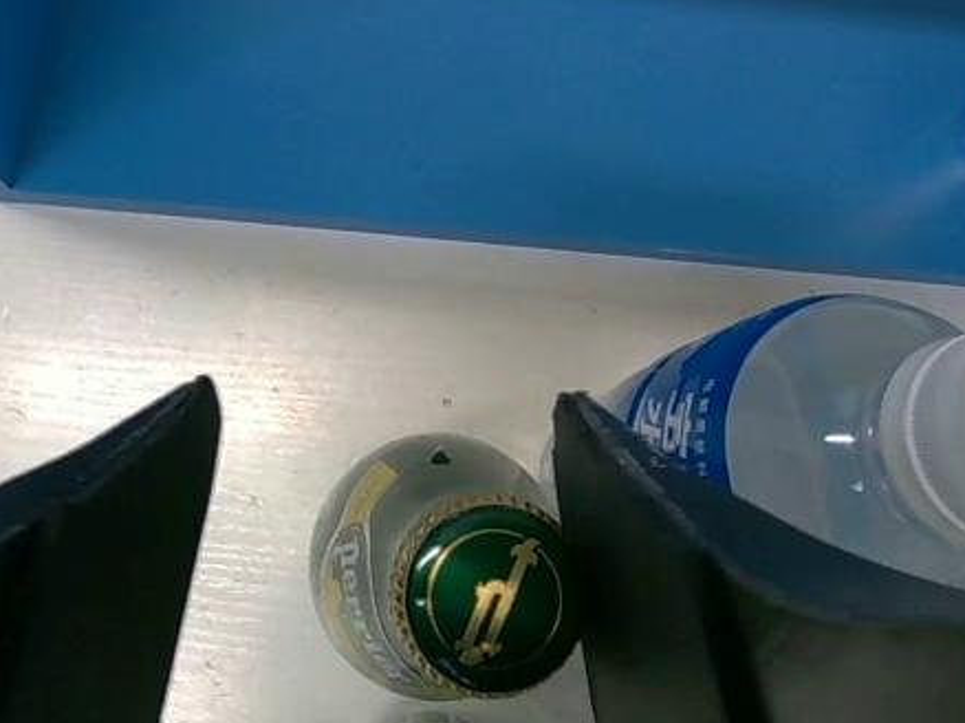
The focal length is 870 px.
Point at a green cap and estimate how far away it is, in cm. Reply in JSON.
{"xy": [481, 580], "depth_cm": 11.7}
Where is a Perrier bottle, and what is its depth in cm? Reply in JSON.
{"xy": [437, 554], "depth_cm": 11.8}
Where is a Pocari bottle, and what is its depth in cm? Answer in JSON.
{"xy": [922, 444], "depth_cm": 11.7}
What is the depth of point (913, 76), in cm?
34.2
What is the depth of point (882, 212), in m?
0.328
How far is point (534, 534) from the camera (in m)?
0.120
